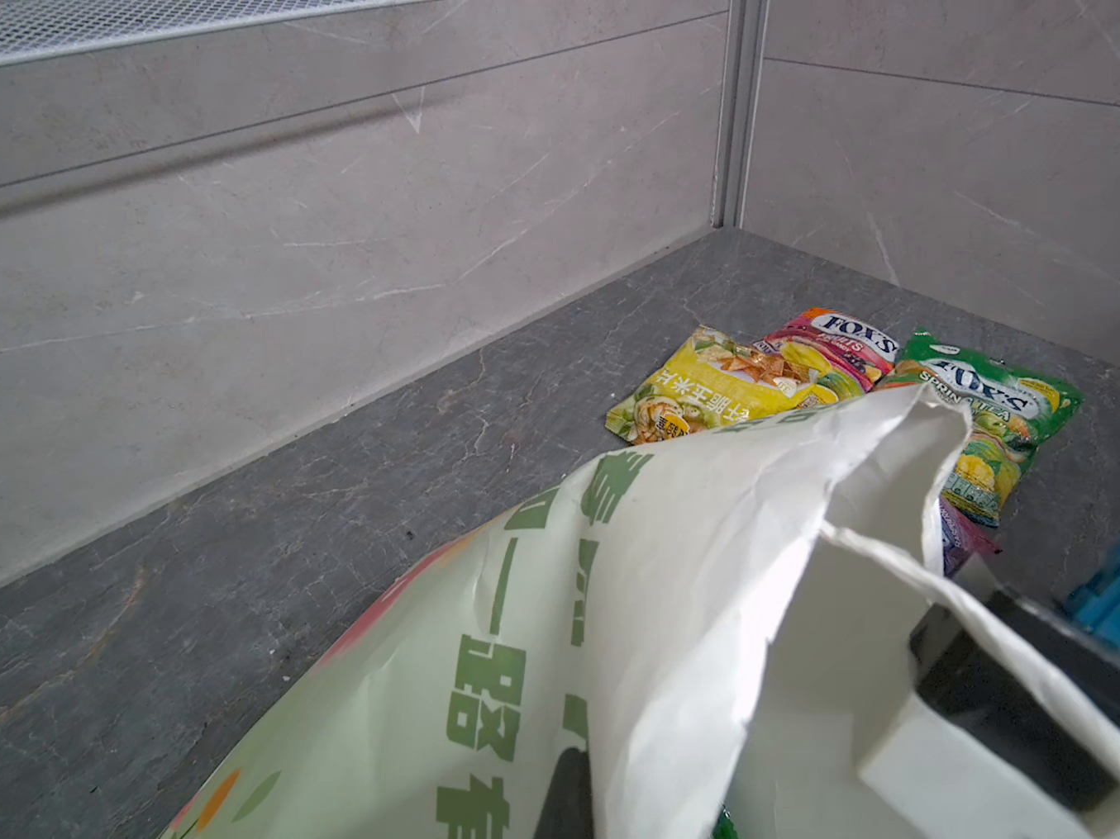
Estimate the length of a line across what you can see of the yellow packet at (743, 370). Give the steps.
Actual size ~ 17.6 cm
Opposite edges: (631, 394), (819, 354)
Size in pixels = sqrt((819 - 631)**2 + (394 - 354)**2) = 192 px
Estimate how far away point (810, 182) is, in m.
0.732
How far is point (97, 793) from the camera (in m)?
0.313
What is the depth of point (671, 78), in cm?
65.9
